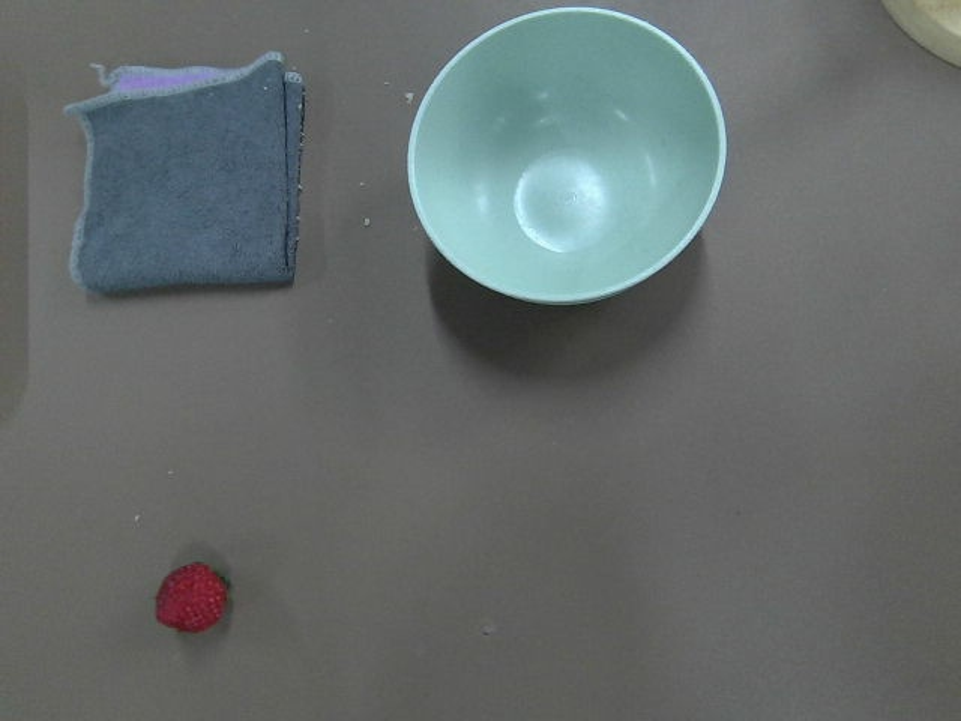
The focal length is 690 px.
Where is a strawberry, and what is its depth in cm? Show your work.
Location: (194, 597)
Opposite edges: (155, 597), (228, 597)
Apparent size = 228 − 155 = 73 px
Real size ≈ 3.2 cm
Distance = focal length × real size ÷ apparent size = 690 × 3.2 ÷ 73 = 30.2 cm
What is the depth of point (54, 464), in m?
0.373
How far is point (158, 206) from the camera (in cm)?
37.7
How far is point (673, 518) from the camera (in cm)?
31.7
